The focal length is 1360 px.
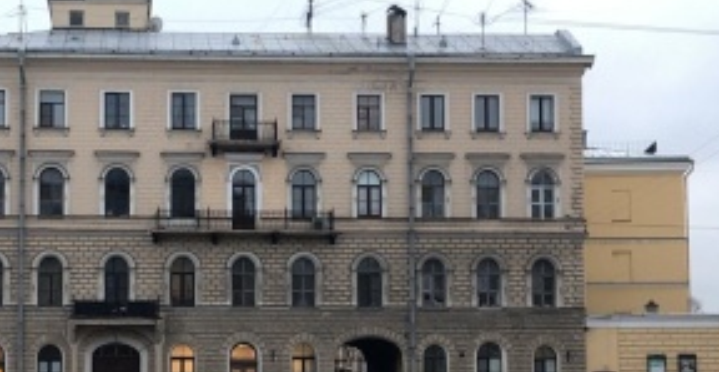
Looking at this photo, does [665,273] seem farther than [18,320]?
Yes

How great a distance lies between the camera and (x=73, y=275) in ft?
156

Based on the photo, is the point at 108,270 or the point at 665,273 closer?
the point at 108,270

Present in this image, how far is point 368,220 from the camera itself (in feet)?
162

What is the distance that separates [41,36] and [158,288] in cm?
1117

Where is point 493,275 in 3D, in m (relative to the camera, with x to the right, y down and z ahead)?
(4.82, 3.28, 49.79)

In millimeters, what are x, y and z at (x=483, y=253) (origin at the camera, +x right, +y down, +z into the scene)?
(4446, 2453, 49638)

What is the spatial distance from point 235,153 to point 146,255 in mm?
4956

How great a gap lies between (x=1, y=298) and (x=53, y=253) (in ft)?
8.03

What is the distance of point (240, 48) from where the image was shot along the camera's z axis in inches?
1992

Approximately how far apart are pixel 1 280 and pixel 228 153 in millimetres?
9343

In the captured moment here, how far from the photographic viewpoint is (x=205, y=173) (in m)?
48.9

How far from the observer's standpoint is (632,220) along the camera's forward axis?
56.6m

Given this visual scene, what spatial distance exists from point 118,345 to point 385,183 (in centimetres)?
1134

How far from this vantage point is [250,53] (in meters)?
49.6

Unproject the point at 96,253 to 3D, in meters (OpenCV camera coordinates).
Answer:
(-9.38, 2.39, 47.68)

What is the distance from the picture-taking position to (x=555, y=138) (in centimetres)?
5075

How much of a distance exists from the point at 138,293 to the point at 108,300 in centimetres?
110

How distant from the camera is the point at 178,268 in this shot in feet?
158

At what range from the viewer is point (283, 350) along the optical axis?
48142 millimetres
